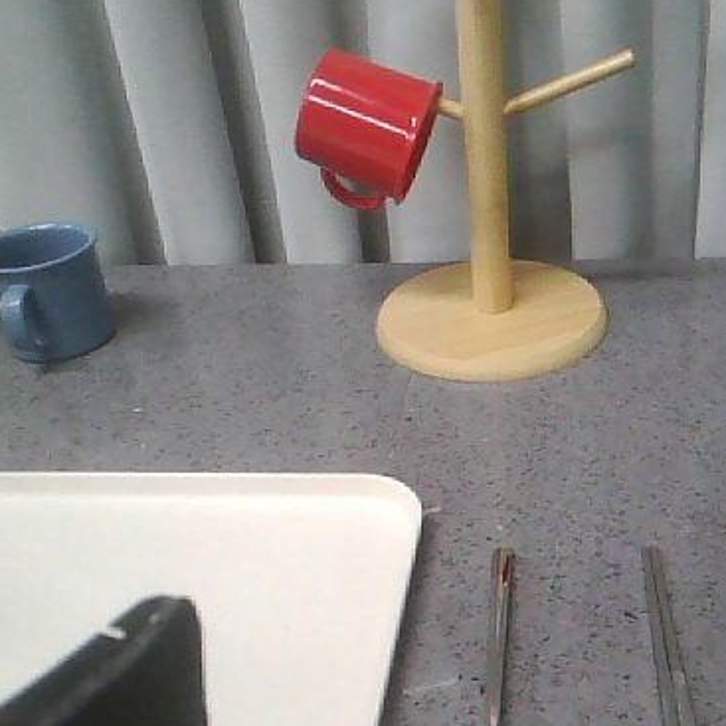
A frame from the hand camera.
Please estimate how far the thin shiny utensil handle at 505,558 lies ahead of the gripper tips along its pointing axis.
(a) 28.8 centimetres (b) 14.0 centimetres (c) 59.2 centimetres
a
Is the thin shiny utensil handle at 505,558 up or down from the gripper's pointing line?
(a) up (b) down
b
